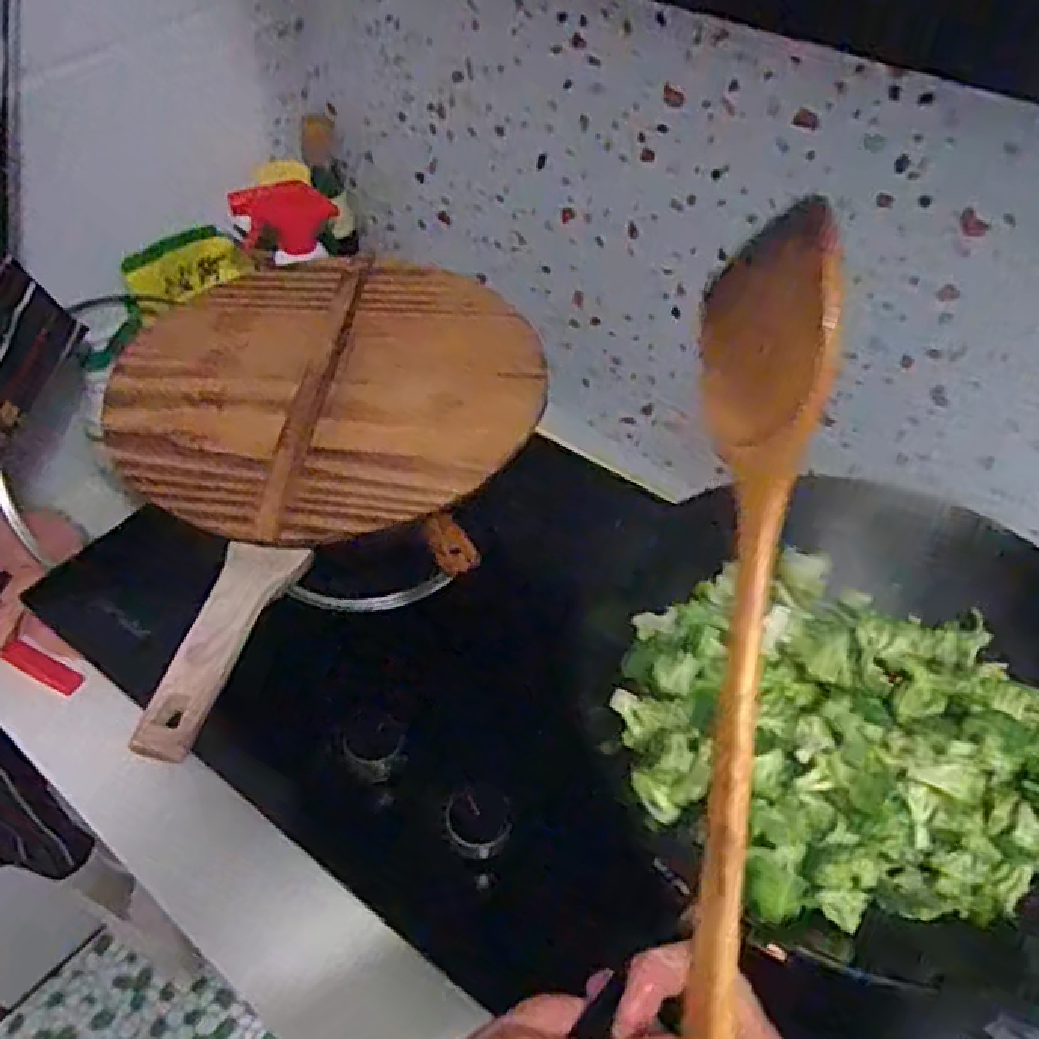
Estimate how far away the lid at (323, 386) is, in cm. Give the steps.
Edge pixels: (102, 445), (548, 369)
True span ≈ 32.2 cm
Apparent span = √((548 − 102)² + (445 − 369)²) = 452 px
Focal length ≈ 910 px
Distance = focal length × true span ÷ apparent span = 910 × 32.2 ÷ 452 = 64.8 cm
